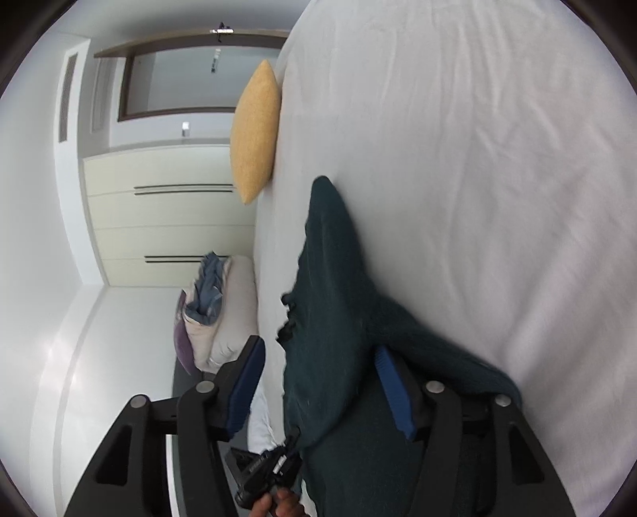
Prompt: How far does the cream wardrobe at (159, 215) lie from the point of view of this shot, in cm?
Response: 187.8

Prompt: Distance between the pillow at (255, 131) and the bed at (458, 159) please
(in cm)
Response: 60.3

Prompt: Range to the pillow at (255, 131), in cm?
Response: 53.7

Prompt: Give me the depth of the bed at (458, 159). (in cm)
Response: 7.7

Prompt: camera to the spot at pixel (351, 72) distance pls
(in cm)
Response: 14.8

